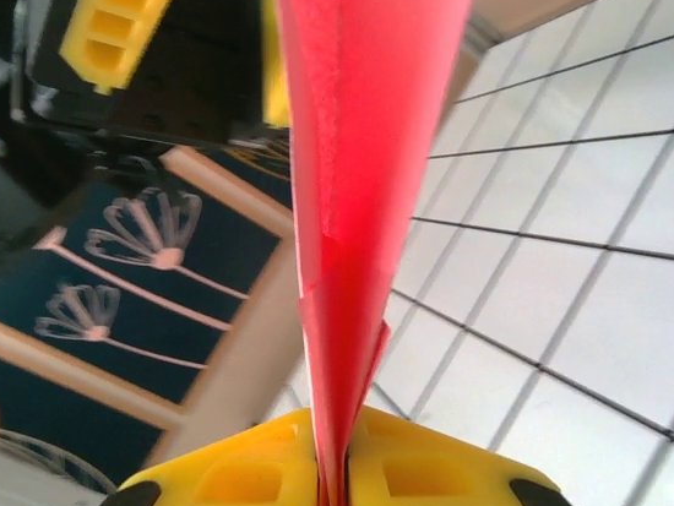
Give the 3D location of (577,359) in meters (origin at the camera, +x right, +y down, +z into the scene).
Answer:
(0.161, 0.071, 0.327)

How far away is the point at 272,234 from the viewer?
29.15 inches

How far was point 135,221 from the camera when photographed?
27.06 inches

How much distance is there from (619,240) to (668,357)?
0.099 m

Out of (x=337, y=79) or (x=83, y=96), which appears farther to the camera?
(x=83, y=96)

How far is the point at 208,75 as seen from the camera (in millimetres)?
192

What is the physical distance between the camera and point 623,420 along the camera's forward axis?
0.920ft

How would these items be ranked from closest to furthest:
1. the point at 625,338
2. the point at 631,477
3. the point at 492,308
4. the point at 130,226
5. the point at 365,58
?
the point at 365,58 < the point at 631,477 < the point at 625,338 < the point at 492,308 < the point at 130,226

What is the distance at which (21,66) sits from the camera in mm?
160

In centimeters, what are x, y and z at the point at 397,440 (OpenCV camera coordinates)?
(0.9, 2.9, 7.4)

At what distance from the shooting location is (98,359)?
697 millimetres

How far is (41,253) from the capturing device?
0.660 m

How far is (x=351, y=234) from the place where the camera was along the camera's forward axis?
0.210 feet

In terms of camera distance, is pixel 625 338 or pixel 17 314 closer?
pixel 625 338

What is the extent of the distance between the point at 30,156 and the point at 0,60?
0.046 m

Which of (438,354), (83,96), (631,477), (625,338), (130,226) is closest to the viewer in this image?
(83,96)

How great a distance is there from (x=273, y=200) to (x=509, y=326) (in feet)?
1.424

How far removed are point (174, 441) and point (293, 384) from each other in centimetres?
21.4

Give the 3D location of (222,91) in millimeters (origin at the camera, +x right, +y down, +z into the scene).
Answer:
(-47, -66, 195)

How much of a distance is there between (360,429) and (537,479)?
0.026 metres

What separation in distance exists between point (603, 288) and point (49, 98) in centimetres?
34.4

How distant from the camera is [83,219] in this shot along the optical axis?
66.9 centimetres

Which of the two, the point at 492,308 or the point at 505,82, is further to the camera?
the point at 505,82
